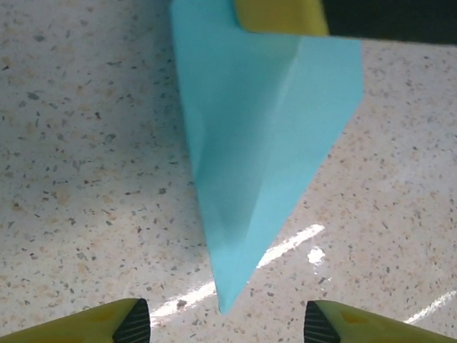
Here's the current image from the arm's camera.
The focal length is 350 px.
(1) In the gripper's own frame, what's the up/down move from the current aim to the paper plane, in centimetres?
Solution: up 3.5 centimetres
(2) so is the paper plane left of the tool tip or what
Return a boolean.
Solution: false
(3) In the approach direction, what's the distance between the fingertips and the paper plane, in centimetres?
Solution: roughly 5.7 centimetres
